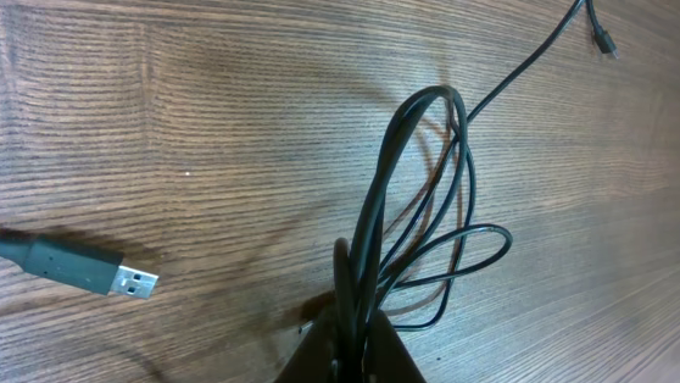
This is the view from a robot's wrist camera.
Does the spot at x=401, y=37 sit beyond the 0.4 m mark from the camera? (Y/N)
N
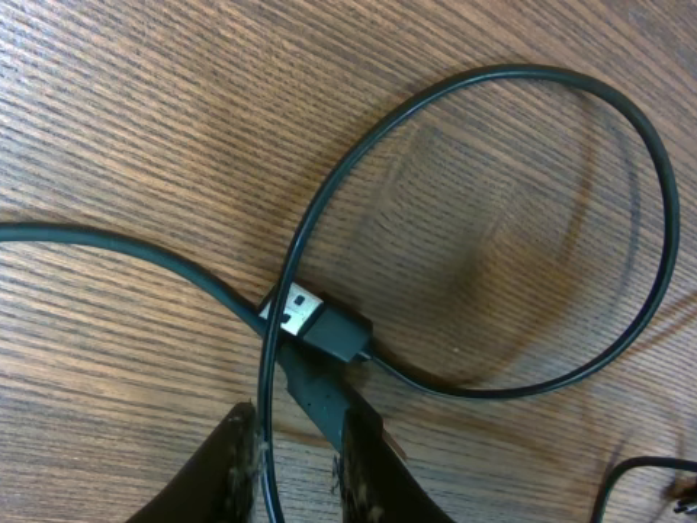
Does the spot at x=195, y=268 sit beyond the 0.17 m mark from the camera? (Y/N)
N
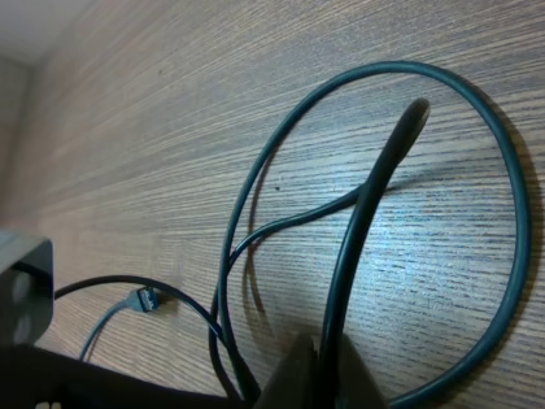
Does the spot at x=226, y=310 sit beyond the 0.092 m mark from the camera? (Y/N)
Y
